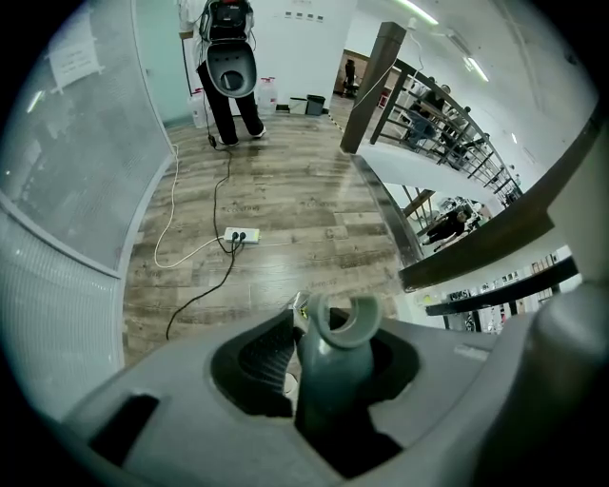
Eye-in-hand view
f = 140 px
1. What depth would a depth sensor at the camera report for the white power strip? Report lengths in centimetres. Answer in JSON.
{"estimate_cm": 79.2}
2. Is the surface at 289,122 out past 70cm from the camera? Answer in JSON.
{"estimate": true}
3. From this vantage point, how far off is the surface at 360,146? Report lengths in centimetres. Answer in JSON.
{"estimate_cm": 139.3}
